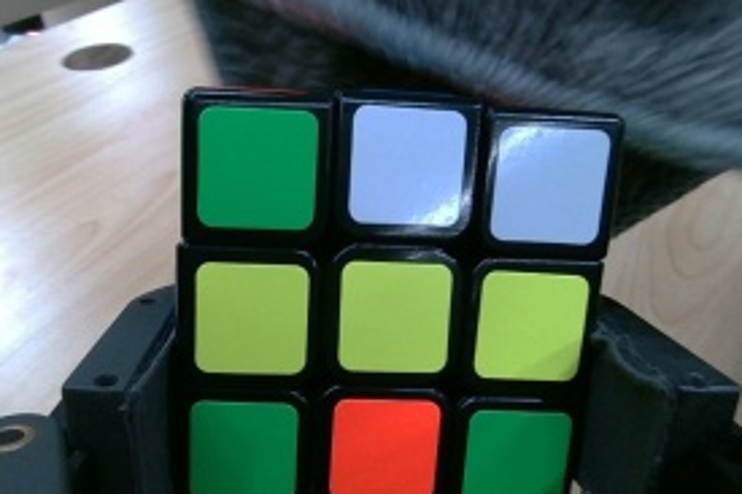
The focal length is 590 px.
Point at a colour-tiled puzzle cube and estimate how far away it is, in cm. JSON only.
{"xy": [397, 214], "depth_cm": 8.0}
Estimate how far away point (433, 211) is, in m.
0.08
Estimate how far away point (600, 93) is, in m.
0.10
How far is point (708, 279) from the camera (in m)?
0.22
